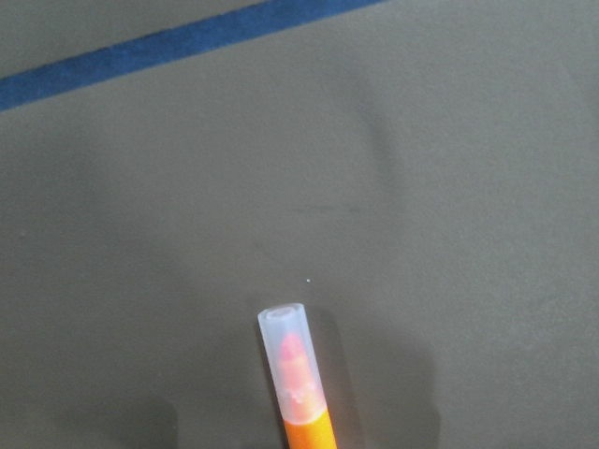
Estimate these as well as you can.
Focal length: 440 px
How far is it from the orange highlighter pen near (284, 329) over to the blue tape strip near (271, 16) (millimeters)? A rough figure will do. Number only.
102
